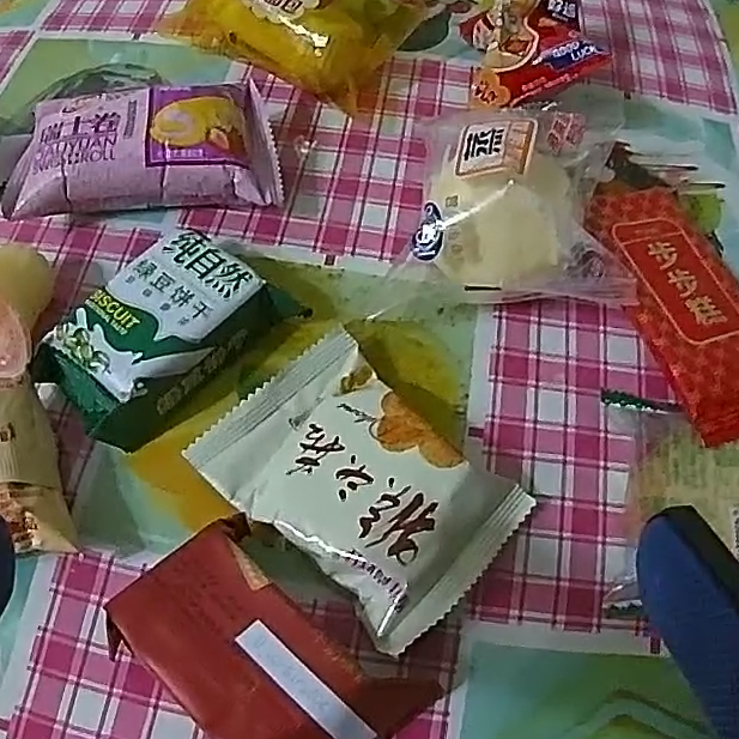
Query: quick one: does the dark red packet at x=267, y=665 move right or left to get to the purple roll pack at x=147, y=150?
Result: Left.
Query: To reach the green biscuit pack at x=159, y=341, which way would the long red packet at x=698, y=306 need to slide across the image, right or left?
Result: Left.
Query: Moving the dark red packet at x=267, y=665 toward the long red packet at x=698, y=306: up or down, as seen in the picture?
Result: Up.
